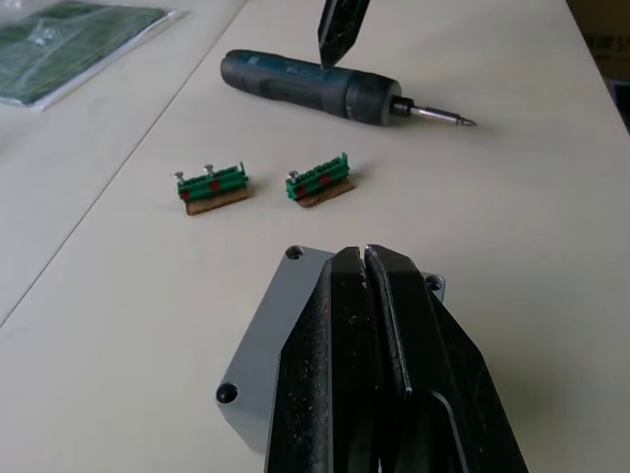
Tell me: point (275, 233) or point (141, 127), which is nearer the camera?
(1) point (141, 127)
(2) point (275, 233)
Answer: 2
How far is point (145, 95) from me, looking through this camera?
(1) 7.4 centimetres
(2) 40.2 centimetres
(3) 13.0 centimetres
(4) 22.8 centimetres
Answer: 2
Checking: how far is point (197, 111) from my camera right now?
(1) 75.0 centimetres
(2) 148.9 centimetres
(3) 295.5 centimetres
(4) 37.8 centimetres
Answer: 4
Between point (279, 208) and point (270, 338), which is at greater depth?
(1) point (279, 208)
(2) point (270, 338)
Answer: 1
